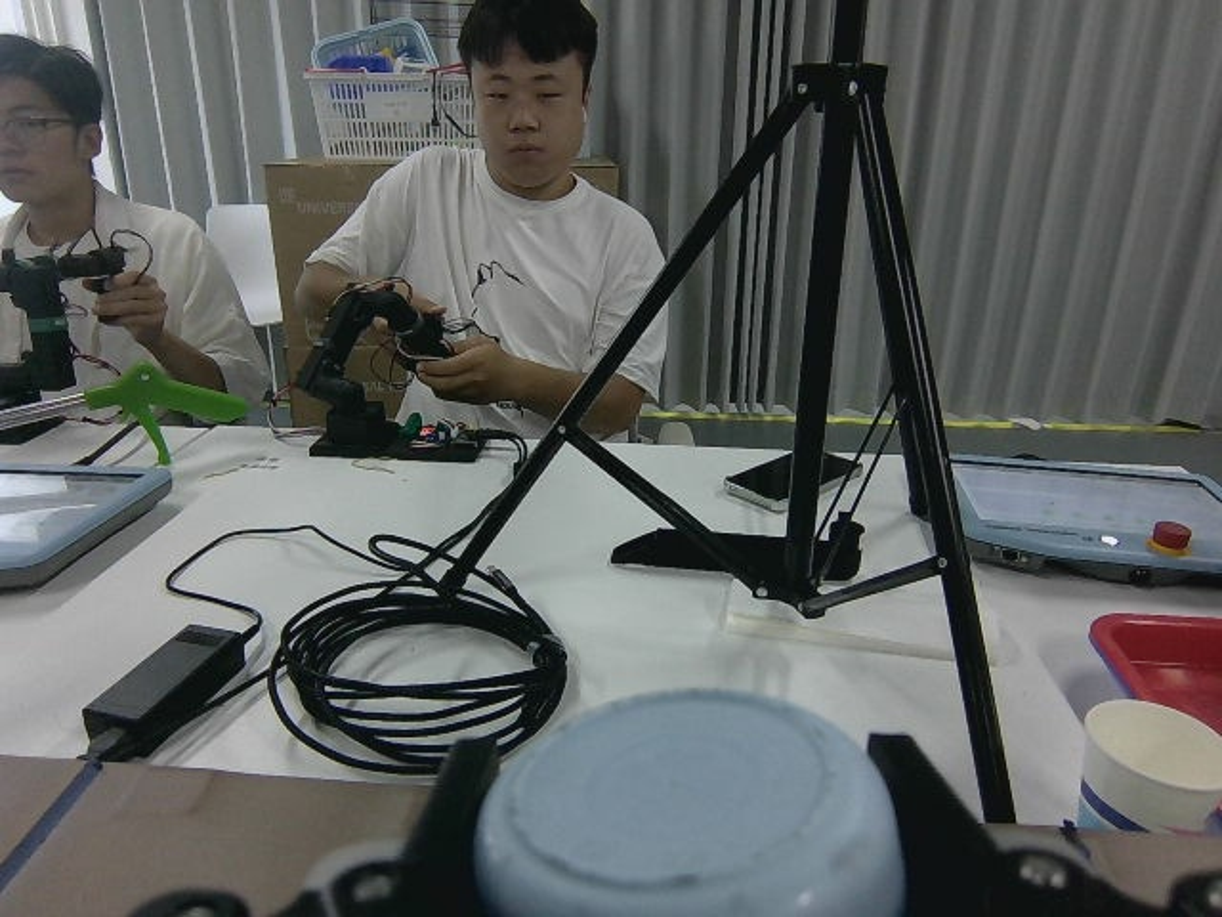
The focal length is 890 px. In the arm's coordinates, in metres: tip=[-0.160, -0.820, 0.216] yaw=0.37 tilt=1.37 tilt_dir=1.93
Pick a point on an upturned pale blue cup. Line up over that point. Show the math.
Upturned pale blue cup: at (686, 795)
Where the gripper would land: (680, 778)
Error right in the picture: about -0.002 m
Error up in the picture: about -0.033 m
Picture right, in the arm's axes = (cos(yaw), sin(yaw)) = (cos(0.37), sin(0.37)) = (0.932, 0.362)
Picture up, in the arm's axes = (-sin(yaw), cos(yaw)) = (-0.362, 0.932)
Move = error right * picture right + error up * picture up = -0.002 * (0.932, 0.362) + (-0.033) * (-0.362, 0.932) = (0.010, -0.031) m
New position = tip + move = (-0.160, -0.820) + (0.010, -0.031) = (-0.150, -0.851) m
Length of the move = sqrt(0.010^2 + (-0.031)^2) = 0.033 m
Lined up before the move (within 0.02 m)? 0.033 >= 0.02, so no
